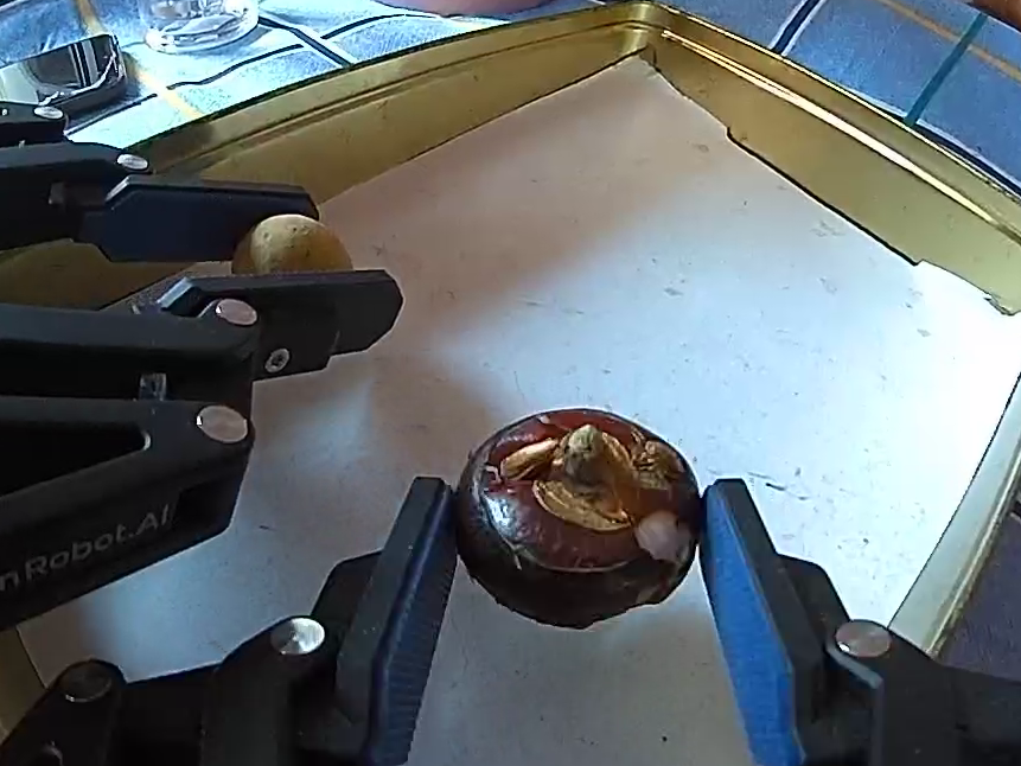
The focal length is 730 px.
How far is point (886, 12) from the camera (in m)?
0.336
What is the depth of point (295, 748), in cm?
6.0
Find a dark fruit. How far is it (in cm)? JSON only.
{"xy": [580, 532], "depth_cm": 10.4}
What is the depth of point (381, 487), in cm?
15.2
